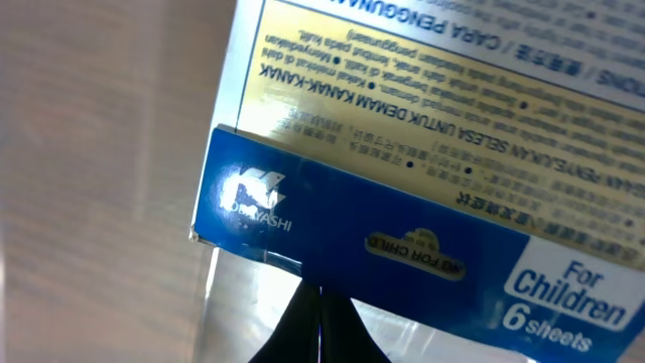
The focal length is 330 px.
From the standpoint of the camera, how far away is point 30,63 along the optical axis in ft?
0.358

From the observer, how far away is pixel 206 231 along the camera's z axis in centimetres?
8.2

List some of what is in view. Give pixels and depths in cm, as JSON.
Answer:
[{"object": "blue box", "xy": [403, 253], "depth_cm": 7.5}]

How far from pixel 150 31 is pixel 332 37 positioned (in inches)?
2.54

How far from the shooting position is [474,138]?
0.069 m

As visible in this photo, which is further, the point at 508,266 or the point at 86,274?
the point at 86,274

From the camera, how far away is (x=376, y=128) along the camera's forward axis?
0.071 m

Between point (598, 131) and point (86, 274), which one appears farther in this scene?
point (86, 274)

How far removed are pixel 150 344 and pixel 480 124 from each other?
14.6 centimetres

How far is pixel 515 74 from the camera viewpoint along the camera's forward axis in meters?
0.066

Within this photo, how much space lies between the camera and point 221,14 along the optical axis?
0.096 m

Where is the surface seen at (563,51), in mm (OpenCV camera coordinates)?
(49, -26, 65)

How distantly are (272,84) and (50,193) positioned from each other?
0.106 m

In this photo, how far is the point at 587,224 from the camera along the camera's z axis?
6.9 centimetres

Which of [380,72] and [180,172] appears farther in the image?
[180,172]

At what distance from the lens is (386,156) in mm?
72

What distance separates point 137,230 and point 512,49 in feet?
0.418

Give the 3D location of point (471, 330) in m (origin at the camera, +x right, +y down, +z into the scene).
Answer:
(0.035, 0.035, 0.075)
